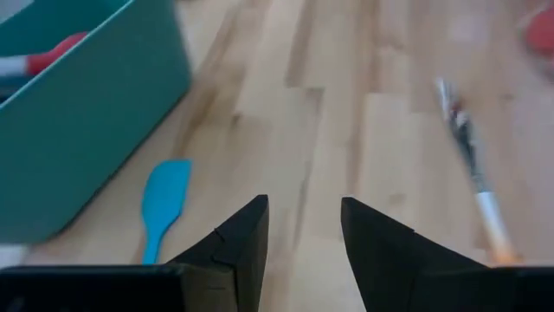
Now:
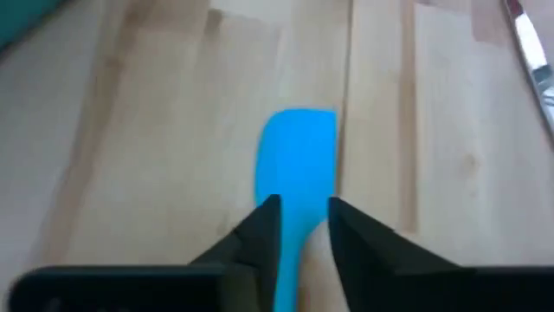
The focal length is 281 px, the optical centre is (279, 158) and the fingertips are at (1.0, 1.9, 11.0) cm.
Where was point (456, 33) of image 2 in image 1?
[396, 109]
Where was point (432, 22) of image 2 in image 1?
[379, 105]
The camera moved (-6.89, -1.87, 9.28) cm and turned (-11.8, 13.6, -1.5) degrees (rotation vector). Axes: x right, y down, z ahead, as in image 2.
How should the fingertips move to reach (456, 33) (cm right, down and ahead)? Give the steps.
Match in image 1: (396, 109)
Lens distortion: small
Corrected for the turn = (396, 109) rotated by (11.8, -13.6, 1.5) degrees = (330, 54)
Shift in x = 330 - 456 = -126 px
Pixels from centre = 330 - 279 = 51 px
Depth = (focal length * move right - pixels from centre * move ahead) / shift = (281 * (-6.89) - 51 * 9.28) / (-126) = (-1936.09 - 473.28) / (-126) = -2409.37 / (-126) = 19.1 cm
Right of the camera ~ 12.2 cm
Down from the camera ~ -8.6 cm
From the fingertips = (right, down, depth) - fingertips = (12.2, -8.6, 19.1) - (1.0, 1.9, 11.0) = (11.2, -10.5, 8.1) cm
Would the fingertips close on that exact spot? no
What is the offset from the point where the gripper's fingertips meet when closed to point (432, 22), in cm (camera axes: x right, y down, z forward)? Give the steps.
Match in image 1: (379, 105)
Lens distortion: small
Corrected for the turn = (379, 105) rotated by (11.8, -13.6, 1.5) degrees = (314, 48)
Shift in x = 314 - 432 = -118 px
Pixels from centre = 314 - 279 = 35 px
Depth = (focal length * move right - pixels from centre * move ahead) / shift = (281 * (-6.89) - 35 * 9.28) / (-118) = (-1936.09 - 324.8) / (-118) = -2260.89 / (-118) = 19.2 cm
Right of the camera ~ 10.6 cm
Down from the camera ~ -9.4 cm
From the fingertips = (right, down, depth) - fingertips = (10.6, -9.4, 19.2) - (1.0, 1.9, 11.0) = (9.6, -11.3, 8.2) cm
Would the fingertips close on that exact spot? no
